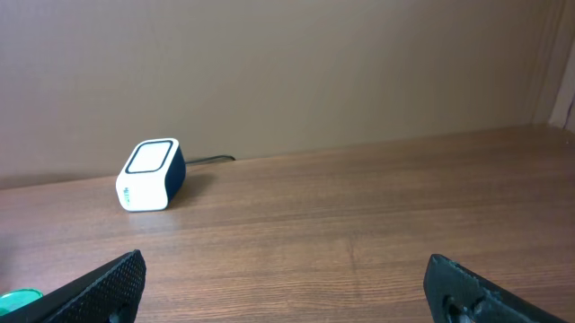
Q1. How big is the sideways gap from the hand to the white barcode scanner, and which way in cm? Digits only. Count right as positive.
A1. -22.1

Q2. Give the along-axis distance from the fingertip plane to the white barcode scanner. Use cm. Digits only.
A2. 35.5

